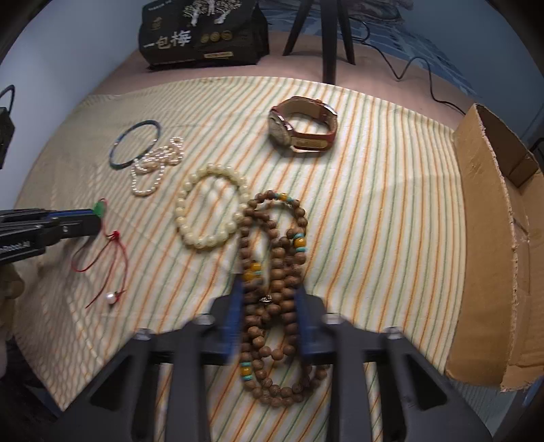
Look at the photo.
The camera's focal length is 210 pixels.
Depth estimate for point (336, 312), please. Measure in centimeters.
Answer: 11.1 cm
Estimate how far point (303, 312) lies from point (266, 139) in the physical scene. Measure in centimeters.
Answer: 13.7 cm
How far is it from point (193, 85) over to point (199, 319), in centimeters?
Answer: 27.2 cm
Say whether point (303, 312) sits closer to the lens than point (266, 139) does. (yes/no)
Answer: yes
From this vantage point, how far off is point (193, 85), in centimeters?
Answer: 21.7 cm
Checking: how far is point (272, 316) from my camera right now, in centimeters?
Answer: 11.0 cm
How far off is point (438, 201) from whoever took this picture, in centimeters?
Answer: 13.3 cm
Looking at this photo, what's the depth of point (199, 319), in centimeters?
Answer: 7.8 cm
